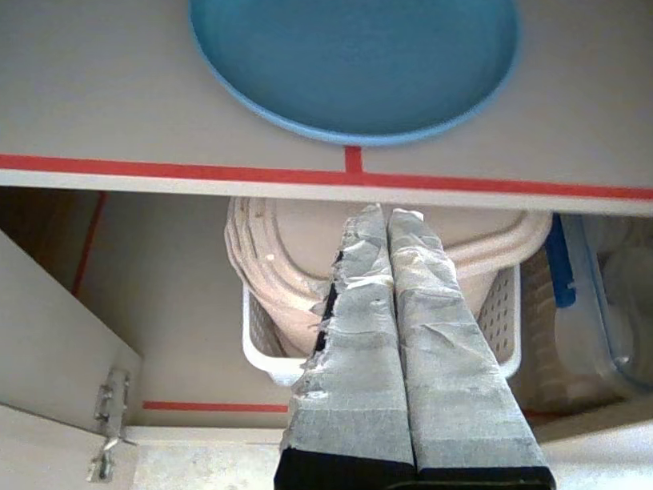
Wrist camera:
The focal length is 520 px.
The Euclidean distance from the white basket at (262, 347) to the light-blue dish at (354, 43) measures 11 in.
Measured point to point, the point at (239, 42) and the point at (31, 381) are 11 in apart.
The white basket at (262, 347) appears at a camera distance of 19 in.
